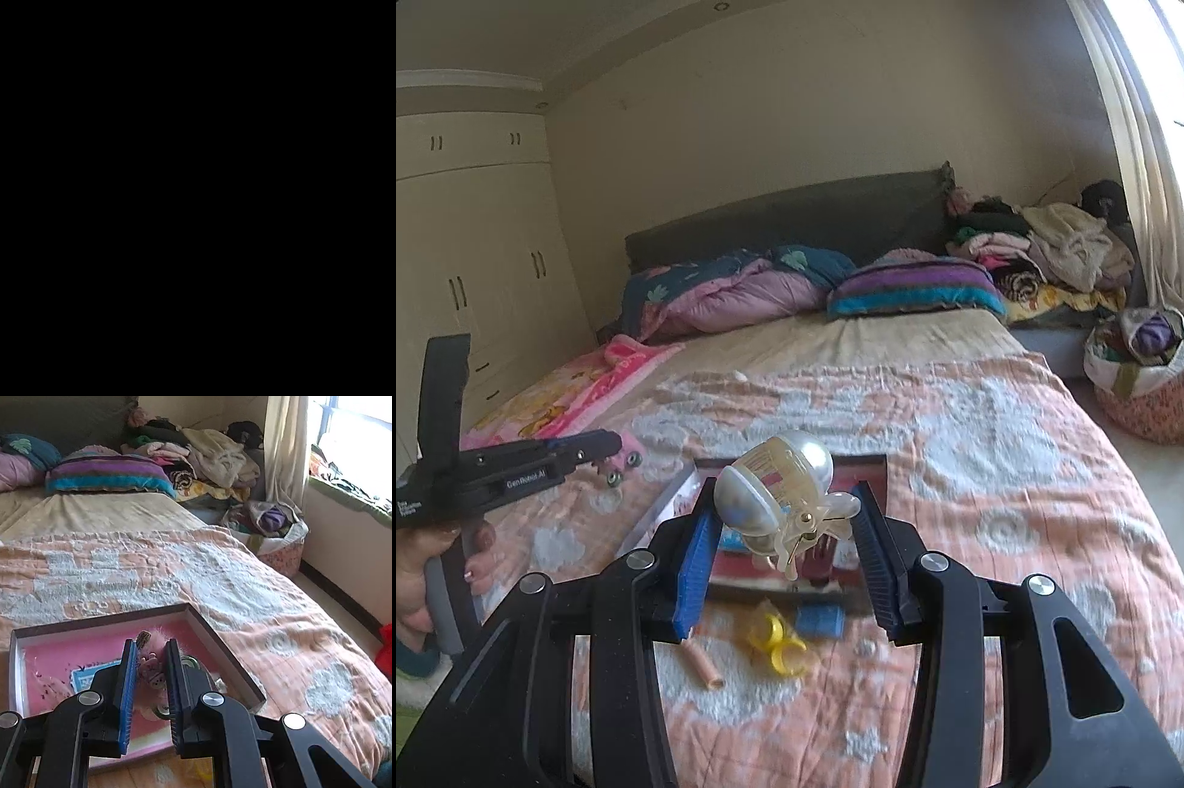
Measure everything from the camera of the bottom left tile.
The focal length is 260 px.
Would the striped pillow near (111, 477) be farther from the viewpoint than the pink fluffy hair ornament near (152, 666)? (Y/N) Y
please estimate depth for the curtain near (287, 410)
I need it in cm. 148.9 centimeters
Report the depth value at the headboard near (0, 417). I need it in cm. 116.2 centimeters
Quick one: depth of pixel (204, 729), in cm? 7.1 centimeters
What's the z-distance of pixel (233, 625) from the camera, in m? 0.493 meters
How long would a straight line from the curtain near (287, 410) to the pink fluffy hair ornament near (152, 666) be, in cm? 202.5 centimeters
